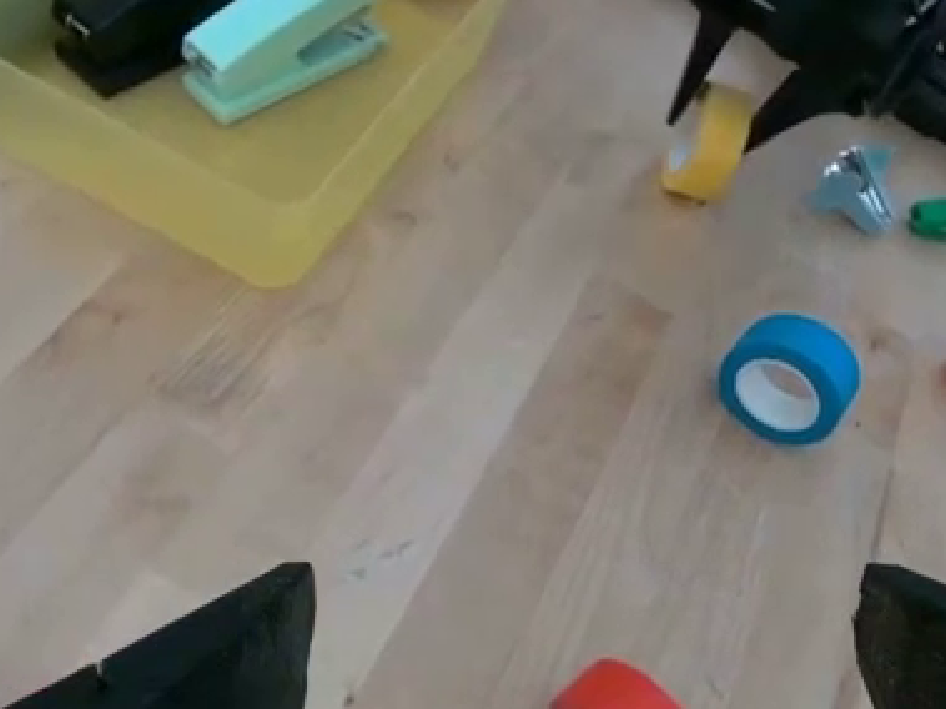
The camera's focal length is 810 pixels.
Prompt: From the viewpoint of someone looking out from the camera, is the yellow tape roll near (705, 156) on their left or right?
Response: Right

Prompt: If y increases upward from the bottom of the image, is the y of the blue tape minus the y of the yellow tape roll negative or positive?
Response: Negative

